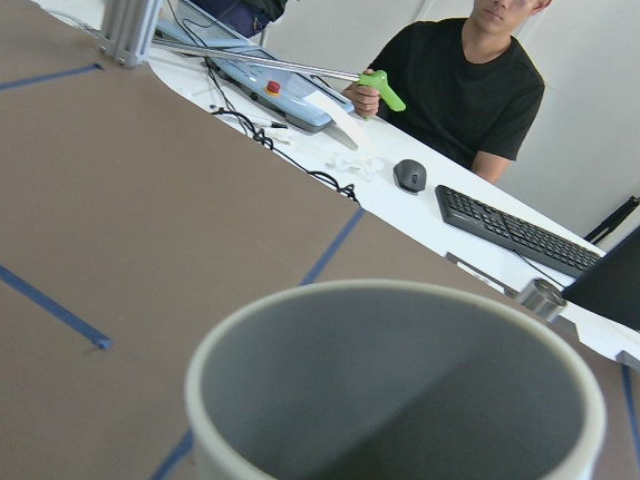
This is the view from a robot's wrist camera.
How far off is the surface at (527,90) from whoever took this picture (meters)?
1.354 m
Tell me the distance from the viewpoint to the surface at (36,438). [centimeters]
30.4 cm
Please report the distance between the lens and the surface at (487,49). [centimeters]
137.1 cm
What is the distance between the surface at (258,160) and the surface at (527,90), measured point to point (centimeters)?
96.8 cm
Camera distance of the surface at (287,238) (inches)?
22.5 in
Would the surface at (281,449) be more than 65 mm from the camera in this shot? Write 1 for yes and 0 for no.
1
